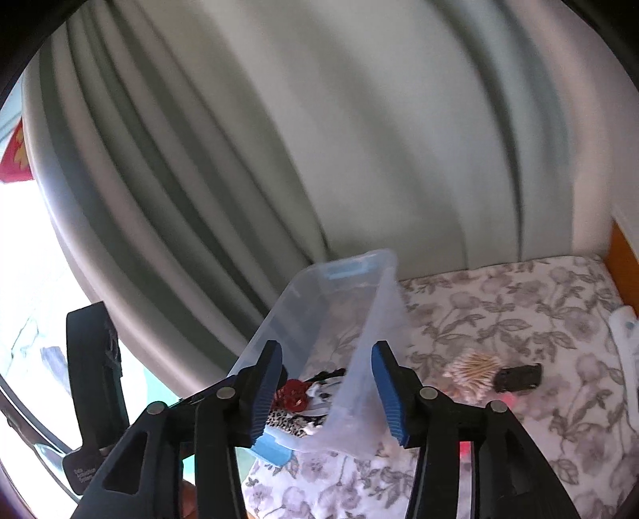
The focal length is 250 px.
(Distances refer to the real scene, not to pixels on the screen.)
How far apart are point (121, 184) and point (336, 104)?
334 mm

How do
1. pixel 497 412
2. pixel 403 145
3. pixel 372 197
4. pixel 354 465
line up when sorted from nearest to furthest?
1. pixel 497 412
2. pixel 354 465
3. pixel 403 145
4. pixel 372 197

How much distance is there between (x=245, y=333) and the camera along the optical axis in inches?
18.07

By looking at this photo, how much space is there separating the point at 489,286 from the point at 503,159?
234mm

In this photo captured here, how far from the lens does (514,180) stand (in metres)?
0.26

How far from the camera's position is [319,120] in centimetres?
30.3

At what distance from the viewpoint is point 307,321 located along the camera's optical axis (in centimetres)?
48.0

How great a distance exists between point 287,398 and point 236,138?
17.53 inches

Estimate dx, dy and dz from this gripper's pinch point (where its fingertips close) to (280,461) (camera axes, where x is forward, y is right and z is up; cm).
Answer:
(8.1, -4.6, -15.8)

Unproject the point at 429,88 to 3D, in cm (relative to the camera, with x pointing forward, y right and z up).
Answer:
(22.5, 14.0, 25.0)

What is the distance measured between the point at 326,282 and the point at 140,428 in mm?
413

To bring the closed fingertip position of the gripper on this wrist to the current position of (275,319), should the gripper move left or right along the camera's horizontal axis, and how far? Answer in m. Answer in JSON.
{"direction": "left", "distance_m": 0.079}

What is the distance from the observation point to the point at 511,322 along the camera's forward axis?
1.002ft

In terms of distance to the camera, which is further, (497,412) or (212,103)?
(212,103)

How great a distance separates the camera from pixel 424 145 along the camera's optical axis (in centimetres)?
30.2

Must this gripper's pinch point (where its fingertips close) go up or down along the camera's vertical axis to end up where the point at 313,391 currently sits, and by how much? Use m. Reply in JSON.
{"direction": "down", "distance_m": 0.108}

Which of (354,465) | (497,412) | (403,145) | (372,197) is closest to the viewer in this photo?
(497,412)

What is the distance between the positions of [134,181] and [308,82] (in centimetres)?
31.3

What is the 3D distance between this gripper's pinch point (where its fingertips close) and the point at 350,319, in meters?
0.40

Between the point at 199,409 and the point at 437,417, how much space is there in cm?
7.4

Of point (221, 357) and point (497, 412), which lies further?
point (221, 357)

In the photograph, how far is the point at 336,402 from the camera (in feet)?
0.69

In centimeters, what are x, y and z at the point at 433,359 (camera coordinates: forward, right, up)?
(35.3, 17.8, -12.6)

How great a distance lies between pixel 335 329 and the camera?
53.3cm

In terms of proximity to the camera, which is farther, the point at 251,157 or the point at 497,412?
the point at 251,157

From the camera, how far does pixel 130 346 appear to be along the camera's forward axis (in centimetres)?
29.6

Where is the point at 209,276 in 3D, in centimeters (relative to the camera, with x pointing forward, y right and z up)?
(40.3, -19.9, 0.7)
